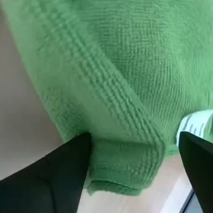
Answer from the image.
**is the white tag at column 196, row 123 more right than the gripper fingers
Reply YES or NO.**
YES.

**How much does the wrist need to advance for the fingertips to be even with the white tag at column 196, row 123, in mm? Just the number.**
31

